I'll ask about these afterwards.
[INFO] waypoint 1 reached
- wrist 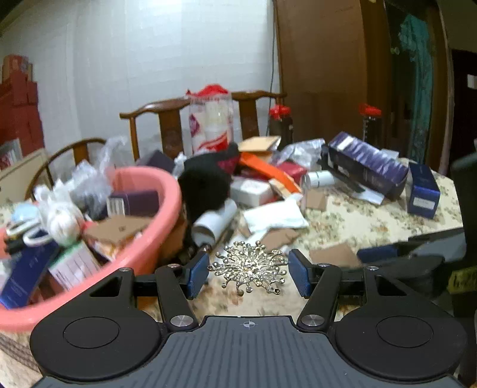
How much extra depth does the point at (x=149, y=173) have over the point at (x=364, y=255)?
10.8 centimetres
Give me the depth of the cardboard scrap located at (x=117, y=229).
20.8 centimetres
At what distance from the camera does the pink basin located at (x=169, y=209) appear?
21.8 centimetres
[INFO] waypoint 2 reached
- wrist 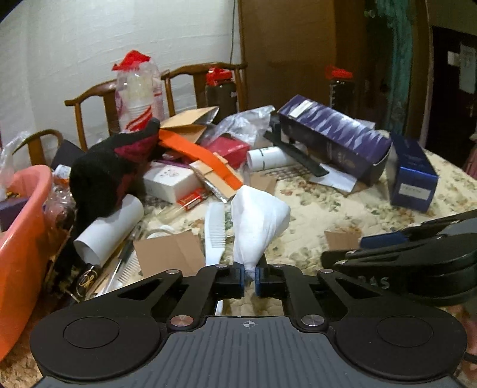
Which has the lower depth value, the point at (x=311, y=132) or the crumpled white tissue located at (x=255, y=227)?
the crumpled white tissue located at (x=255, y=227)
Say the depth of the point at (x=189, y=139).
35.6 centimetres
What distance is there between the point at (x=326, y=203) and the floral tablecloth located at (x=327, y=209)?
1.2 centimetres
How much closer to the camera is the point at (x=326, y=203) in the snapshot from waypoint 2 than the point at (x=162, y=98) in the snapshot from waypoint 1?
93.1 centimetres
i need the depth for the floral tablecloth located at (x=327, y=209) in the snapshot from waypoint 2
26.5 centimetres
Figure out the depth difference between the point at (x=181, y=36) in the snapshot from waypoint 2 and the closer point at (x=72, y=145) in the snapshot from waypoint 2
72.0 centimetres
